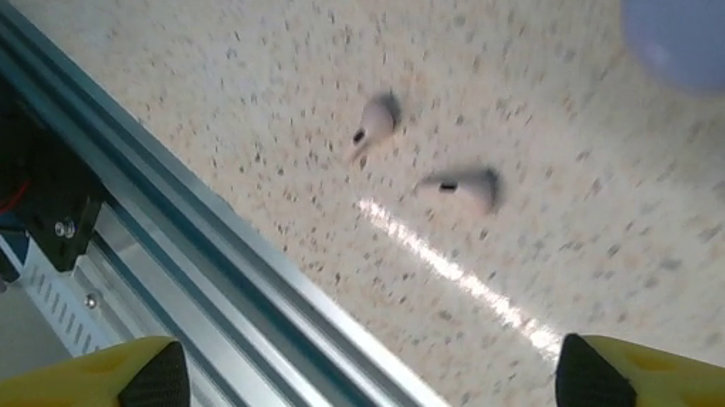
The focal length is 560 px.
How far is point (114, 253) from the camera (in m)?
0.350
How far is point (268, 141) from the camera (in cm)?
27.5
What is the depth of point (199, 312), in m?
0.307
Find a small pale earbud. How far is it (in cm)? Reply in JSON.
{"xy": [473, 187], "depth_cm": 20.7}
